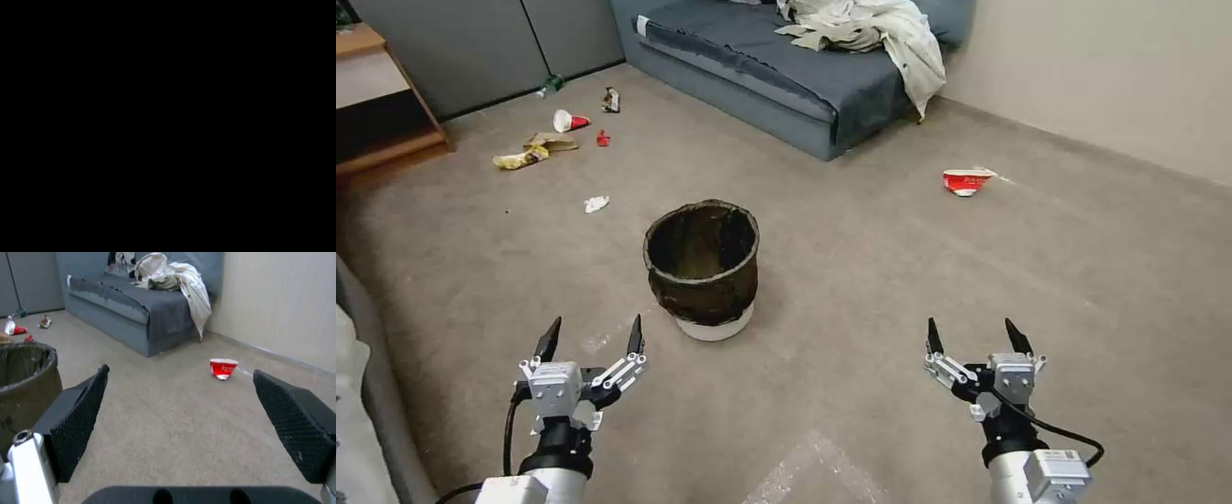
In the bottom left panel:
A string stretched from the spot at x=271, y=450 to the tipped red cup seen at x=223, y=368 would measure 0.42 metres.
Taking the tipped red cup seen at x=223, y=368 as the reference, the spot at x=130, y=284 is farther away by 0.41 metres.
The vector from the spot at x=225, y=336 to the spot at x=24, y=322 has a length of 1.81 metres.
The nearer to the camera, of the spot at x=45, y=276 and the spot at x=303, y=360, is the spot at x=303, y=360.
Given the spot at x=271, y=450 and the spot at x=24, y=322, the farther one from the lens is the spot at x=24, y=322.
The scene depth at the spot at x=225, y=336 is 1.49 metres.
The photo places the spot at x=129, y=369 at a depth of 1.00 metres.
